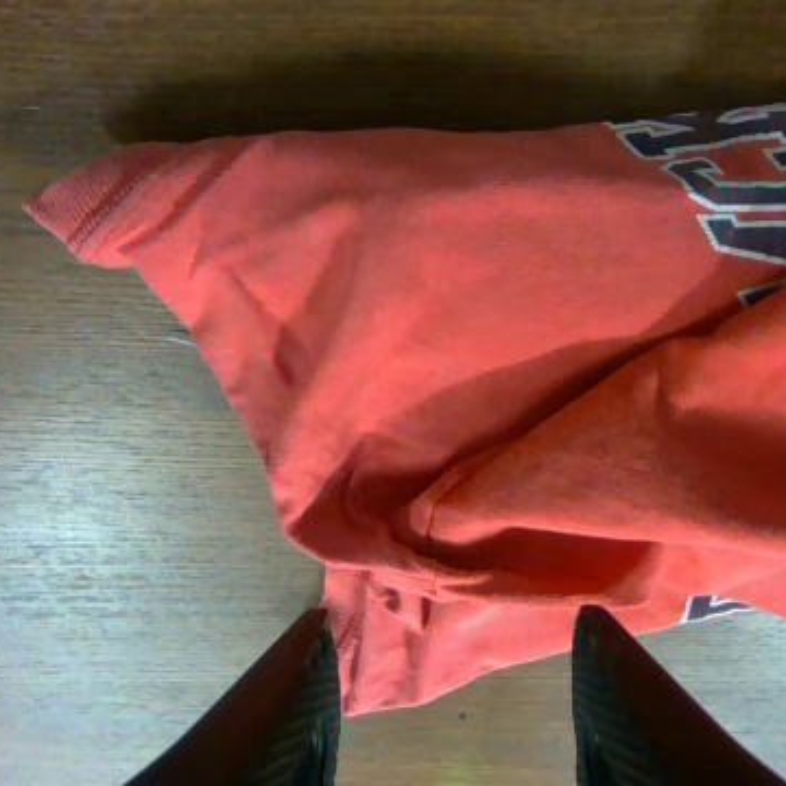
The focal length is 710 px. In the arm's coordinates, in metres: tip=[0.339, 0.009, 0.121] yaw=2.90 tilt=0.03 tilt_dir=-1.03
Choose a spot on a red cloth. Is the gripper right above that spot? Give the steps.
Red cloth: pixel (557, 433)
Going straight down, the gripper lands at: (464, 366)
Error right in the image ≈ 0.024 m
Error up in the image ≈ -0.014 m
Image right, in the arm's axes = (cos(yaw), sin(yaw)) = (cos(2.90), sin(2.90)) = (-0.971, 0.239)
Image up, in the arm's axes = (-sin(yaw), cos(yaw)) = (-0.239, -0.971)
Move = error right × image right + error up × image up = 0.024 × (-0.971, 0.239) + (-0.014) × (-0.239, -0.971) = (-0.020, 0.019) m
Target = tip + move = (0.339, 0.009) + (-0.020, 0.019) = (0.319, 0.028) m
Distance to move = √((-0.020)² + 0.019²) = 0.028 m
Lined up (within 0.02 m)? 0.028 ≥ 0.02, so no
